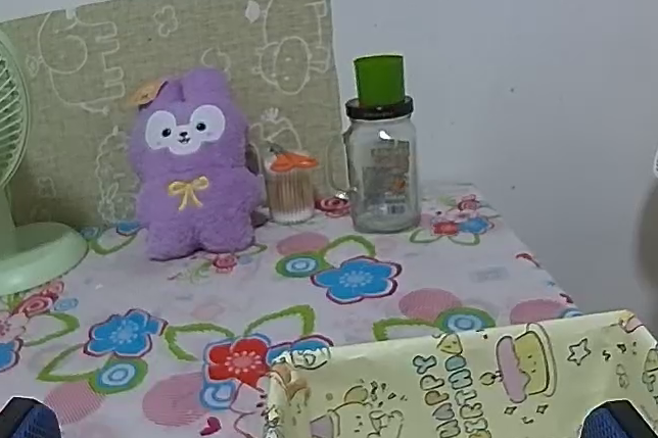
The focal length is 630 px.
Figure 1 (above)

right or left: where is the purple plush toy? left
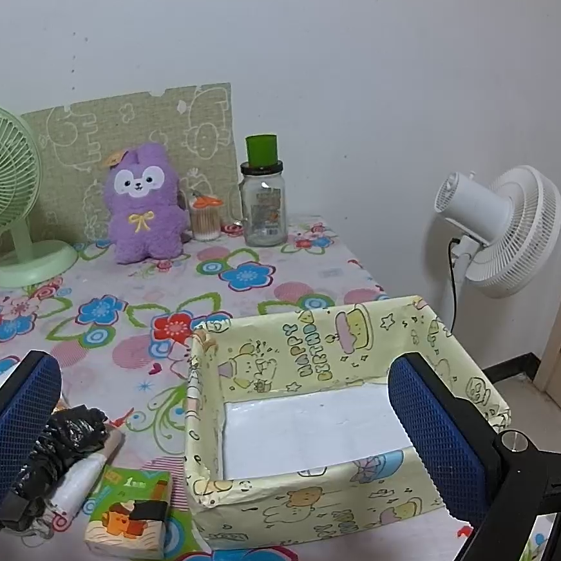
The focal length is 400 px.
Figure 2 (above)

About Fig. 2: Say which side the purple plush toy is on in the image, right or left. left
